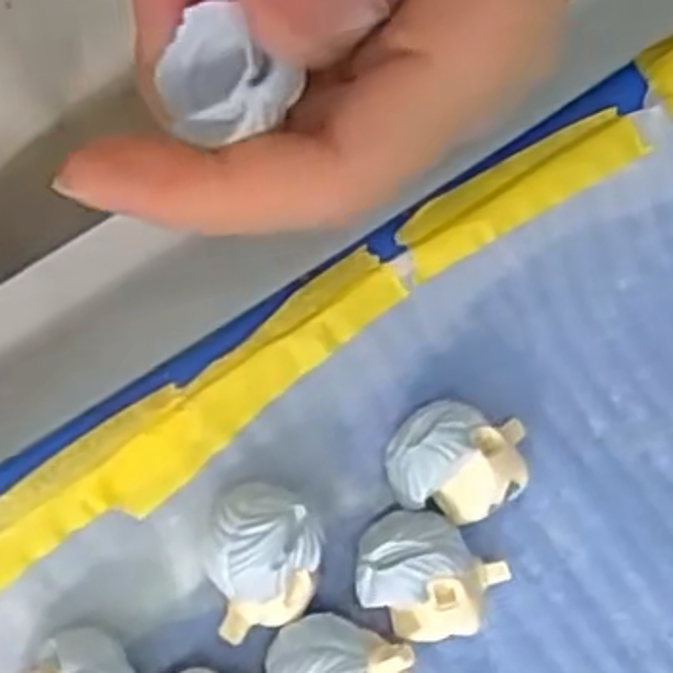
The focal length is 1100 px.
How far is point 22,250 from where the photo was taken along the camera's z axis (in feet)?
1.151

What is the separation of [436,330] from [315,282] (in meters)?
0.027

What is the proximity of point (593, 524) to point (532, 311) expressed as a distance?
0.047 m

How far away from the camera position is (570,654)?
0.733 ft

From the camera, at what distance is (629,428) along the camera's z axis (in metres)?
0.234

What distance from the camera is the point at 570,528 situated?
0.229 m

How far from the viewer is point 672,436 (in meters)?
0.233

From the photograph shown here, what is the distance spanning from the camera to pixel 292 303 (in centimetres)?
21.9

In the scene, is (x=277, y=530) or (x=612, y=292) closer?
(x=277, y=530)

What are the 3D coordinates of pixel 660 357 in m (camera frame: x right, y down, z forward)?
(0.071, 0.005, 0.237)

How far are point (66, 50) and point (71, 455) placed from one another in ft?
0.443

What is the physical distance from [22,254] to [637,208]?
7.96 inches

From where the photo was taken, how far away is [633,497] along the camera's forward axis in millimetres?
230

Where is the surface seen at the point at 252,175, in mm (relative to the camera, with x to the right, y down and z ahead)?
(-12, -24, 164)

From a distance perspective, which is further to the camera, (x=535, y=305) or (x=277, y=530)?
(x=535, y=305)

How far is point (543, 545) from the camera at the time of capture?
23.0 centimetres

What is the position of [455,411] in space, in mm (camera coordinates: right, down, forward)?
(24, 15, 217)

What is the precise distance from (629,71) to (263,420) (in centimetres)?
10.5

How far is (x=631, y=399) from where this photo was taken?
235 mm

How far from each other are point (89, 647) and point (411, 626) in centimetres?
6.1
